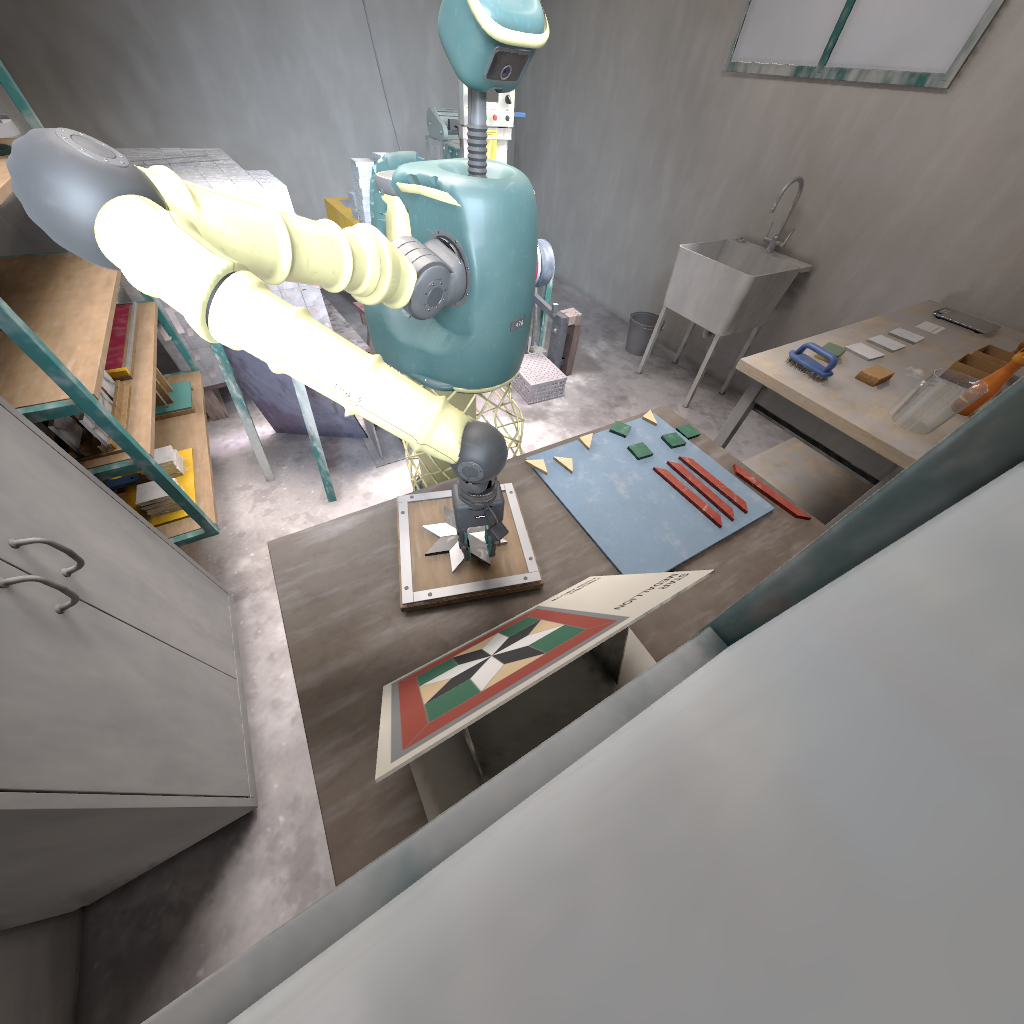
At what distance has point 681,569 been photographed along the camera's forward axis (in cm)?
75.7

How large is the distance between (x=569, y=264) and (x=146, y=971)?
16.767ft

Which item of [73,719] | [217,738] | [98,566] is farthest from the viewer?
[217,738]

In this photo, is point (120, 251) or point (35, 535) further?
point (35, 535)

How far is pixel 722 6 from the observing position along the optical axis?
2.130 metres

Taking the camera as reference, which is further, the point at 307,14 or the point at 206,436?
the point at 307,14

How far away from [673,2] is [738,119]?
91.9 cm

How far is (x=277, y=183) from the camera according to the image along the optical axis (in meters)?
1.750

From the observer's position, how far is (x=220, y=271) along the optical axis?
14.61 inches

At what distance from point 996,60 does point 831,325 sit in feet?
3.340

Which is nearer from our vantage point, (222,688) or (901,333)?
(222,688)

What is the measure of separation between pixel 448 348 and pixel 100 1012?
1835mm

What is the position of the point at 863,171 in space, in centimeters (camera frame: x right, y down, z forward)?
(183.8, -178.0, 188.4)

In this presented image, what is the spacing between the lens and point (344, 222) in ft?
7.633

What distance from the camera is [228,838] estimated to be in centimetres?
106.4

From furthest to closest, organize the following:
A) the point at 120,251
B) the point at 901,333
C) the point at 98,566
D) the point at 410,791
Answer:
the point at 901,333 > the point at 98,566 > the point at 410,791 > the point at 120,251

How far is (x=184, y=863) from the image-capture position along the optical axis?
102.6cm

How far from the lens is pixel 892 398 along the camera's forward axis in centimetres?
116.6

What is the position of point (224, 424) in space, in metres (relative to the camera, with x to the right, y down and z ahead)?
(-1.749, -0.532, 2.192)

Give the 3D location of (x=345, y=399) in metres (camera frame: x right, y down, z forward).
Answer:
(-0.201, -0.136, 0.435)

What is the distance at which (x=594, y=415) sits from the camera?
2.515 m

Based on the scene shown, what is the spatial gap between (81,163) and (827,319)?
123.00 inches

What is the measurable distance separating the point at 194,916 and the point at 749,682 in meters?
1.637
